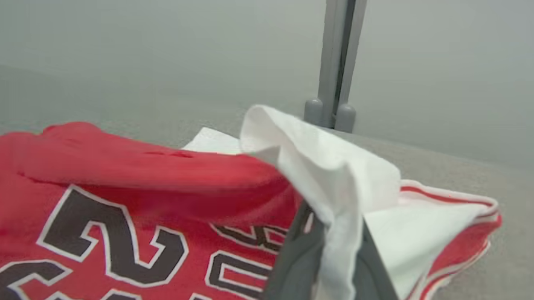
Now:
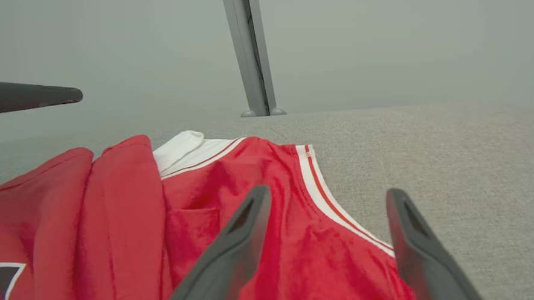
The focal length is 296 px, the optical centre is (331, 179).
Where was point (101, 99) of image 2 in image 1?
[162, 39]
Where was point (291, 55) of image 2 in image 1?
[384, 53]
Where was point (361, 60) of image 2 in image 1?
[462, 83]
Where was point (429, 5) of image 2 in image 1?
out of view
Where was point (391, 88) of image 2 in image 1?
[482, 123]
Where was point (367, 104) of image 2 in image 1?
[447, 130]
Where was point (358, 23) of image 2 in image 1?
[477, 41]
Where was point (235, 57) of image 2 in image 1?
[321, 37]
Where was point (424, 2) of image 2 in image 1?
out of view
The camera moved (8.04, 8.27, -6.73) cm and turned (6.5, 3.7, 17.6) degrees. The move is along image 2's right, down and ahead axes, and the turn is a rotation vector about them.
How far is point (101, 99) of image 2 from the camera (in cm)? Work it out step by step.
In image 1: (162, 39)
Lens distortion: too large to triangulate
Estimated depth ≈ 65.0 cm
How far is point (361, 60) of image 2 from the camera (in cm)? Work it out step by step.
In image 1: (462, 83)
Lens distortion: small
Without the rotation = (462, 83) rotated by (-6.5, -3.7, -17.6) degrees = (408, 90)
Disparity in x = 408 − 361 = 47 px
Pixels from centre = 408 − 331 = 77 px
Depth = (focal length × move right − pixels from centre × move ahead) ÷ disparity = (296 × 8.04 − 77 × (-6.73)) ÷ 47 = (2379.84 − (-518.21)) ÷ 47 = 2898.05 ÷ 47 = 61.7 cm
